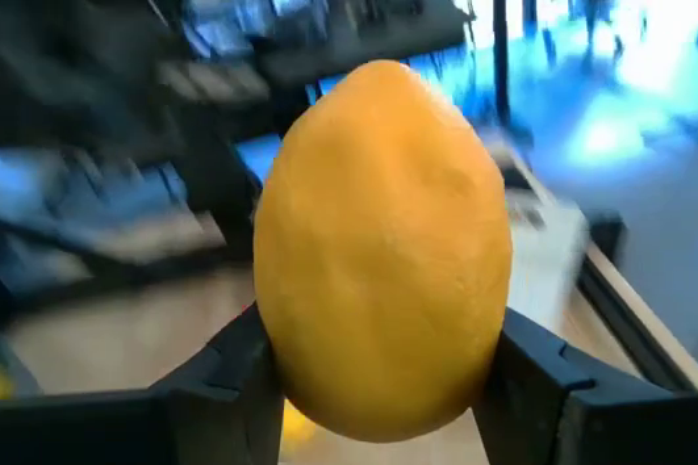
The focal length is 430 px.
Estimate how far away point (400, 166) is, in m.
0.067
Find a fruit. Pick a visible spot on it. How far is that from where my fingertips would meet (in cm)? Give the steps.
Where the fingertips would meet: pixel (385, 309), depth ≈ 10.9 cm
Fruit: pixel (379, 246), depth ≈ 6.6 cm
Ahead = object depth − fingertip depth = 6.6 − 10.9 = -4.3 cm
Right of the fingertips ≈ -0.5 cm
Down from the fingertips ≈ -1.7 cm
Distance = √(ahead² + right² + down²) = √((-4.3)² + (-0.5)² + (-1.7)²) = 4.7 cm
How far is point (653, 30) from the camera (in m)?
2.842
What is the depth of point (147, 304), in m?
0.578
